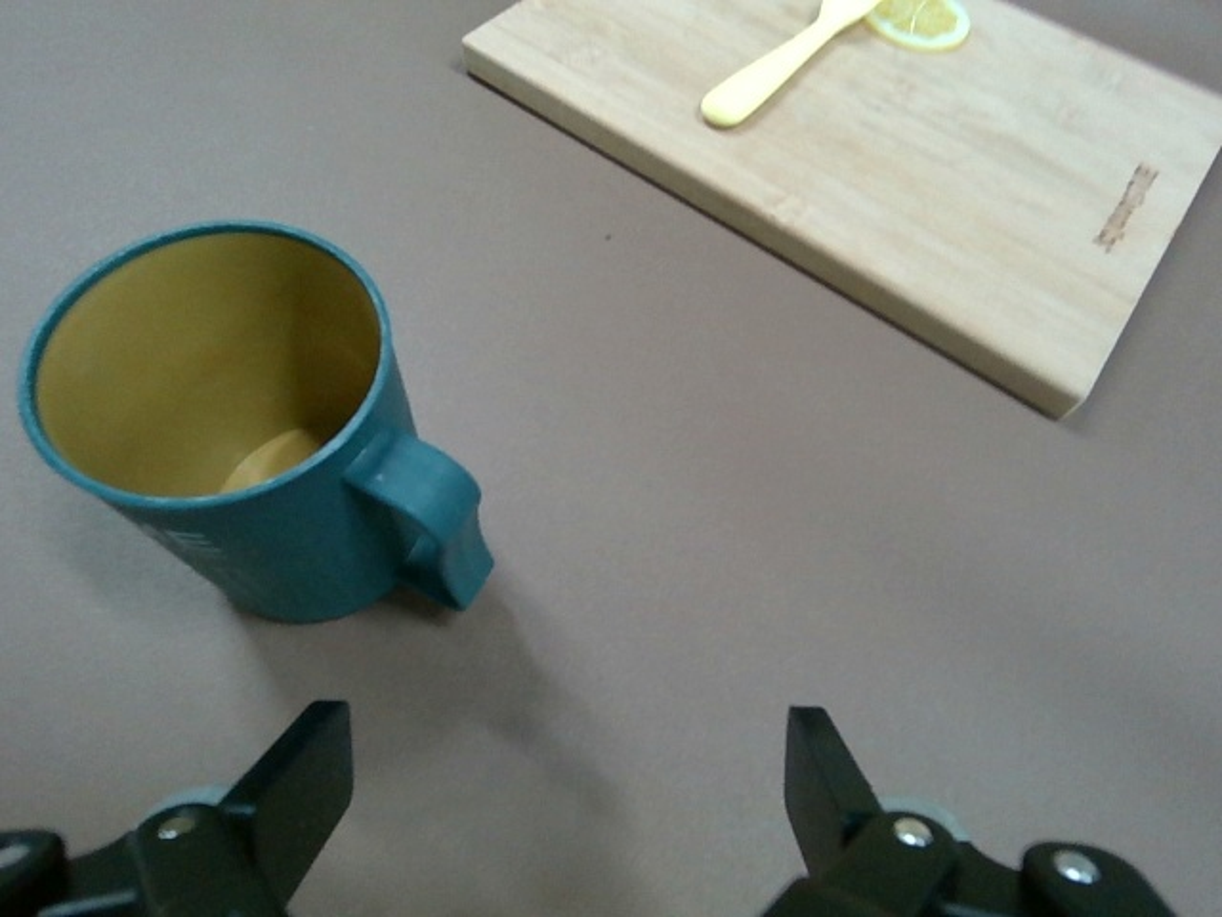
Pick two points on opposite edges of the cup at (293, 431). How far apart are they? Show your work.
Actual size ≈ 12.8 cm
Edge pixels: (84, 275), (487, 575)
Size in pixels = sqrt((487 - 84)^2 + (575 - 275)^2) = 502 px
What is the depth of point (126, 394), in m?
0.195
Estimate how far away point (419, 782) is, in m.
0.219
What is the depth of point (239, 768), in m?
0.217
